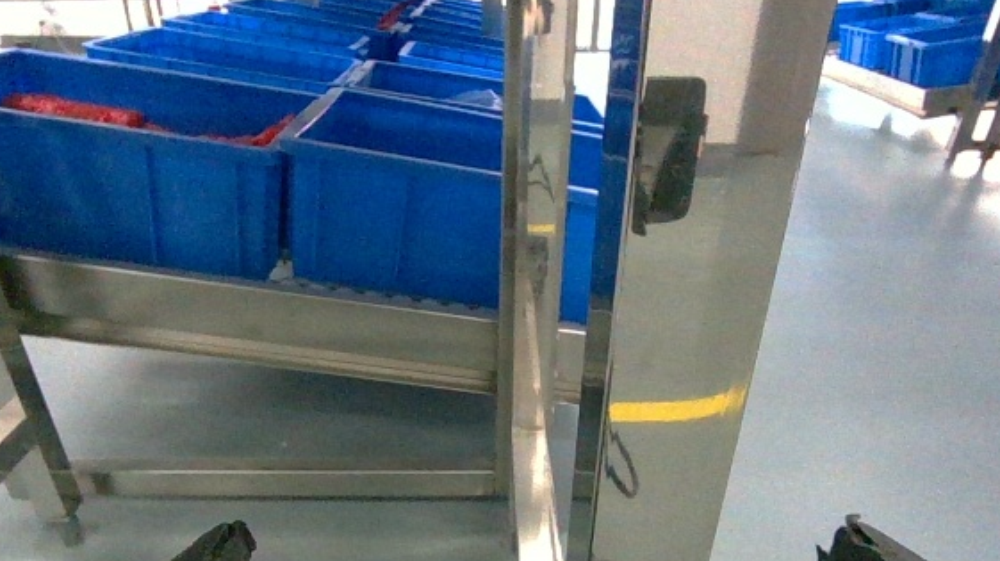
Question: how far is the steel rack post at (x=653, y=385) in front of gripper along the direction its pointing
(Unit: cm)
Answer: About 9 centimeters

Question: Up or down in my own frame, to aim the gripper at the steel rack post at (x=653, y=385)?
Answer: Down

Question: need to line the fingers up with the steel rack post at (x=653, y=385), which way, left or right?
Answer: Right

